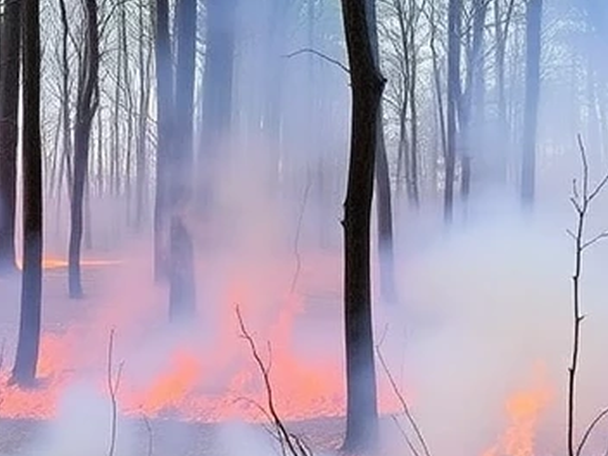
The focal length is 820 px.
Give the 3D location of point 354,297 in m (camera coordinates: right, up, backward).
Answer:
(0.40, -0.55, -6.56)

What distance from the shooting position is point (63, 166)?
33.2 metres

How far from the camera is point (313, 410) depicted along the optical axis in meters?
8.43

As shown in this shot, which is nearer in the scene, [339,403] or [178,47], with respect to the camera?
[339,403]

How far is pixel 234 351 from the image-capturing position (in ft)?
32.6

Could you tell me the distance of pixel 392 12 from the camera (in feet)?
82.2

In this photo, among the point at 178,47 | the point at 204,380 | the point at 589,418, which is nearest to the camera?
the point at 589,418

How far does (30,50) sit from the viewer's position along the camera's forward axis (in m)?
10.8

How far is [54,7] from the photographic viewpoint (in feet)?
91.8

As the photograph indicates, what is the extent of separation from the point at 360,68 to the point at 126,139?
28.3 metres

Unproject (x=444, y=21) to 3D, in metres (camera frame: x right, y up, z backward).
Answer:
(4.30, 6.35, -25.12)

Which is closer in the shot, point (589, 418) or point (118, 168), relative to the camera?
point (589, 418)

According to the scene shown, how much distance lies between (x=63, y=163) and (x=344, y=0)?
28.4 metres

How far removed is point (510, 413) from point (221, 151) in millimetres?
7023

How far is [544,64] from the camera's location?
27068 mm

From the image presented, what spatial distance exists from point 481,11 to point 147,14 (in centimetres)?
1065

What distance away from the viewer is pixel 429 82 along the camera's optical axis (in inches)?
1314

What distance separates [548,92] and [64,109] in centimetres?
1687

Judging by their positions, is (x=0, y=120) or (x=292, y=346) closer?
(x=292, y=346)

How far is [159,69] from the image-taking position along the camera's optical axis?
467 inches

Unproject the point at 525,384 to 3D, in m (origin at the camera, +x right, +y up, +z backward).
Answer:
(2.16, -1.52, -8.17)

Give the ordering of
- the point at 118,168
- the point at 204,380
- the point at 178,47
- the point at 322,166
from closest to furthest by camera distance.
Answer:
the point at 204,380 < the point at 178,47 < the point at 322,166 < the point at 118,168

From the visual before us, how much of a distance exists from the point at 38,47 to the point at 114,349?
4264mm
